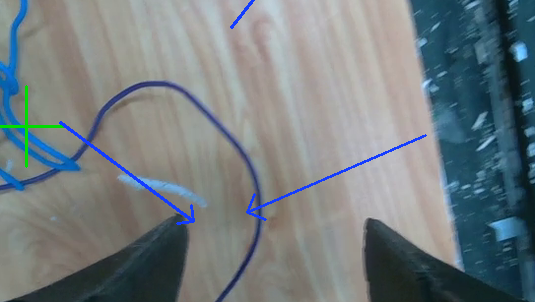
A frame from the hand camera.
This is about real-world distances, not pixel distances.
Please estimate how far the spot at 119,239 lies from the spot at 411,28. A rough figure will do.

~0.14 m.

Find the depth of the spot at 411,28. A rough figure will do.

~0.17 m.

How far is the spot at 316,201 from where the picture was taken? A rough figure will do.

~0.17 m.

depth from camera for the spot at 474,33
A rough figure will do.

~0.17 m.

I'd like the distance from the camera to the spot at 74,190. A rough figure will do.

~0.16 m.

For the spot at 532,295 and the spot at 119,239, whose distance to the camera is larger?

The spot at 532,295.

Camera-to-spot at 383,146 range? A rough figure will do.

~0.17 m.

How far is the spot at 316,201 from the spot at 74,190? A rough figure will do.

~0.09 m.

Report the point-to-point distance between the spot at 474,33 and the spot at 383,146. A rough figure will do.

~0.06 m.

